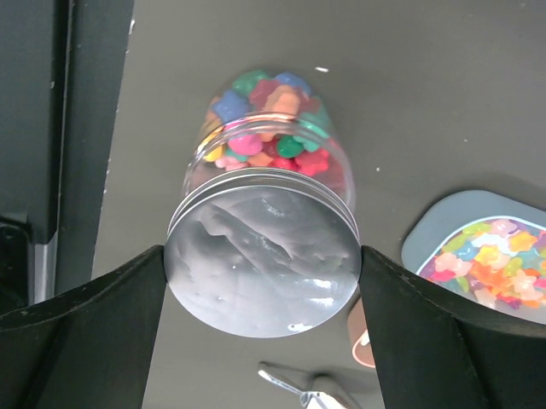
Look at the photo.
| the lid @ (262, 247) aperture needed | 8 cm |
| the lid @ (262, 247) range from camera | 13 cm |
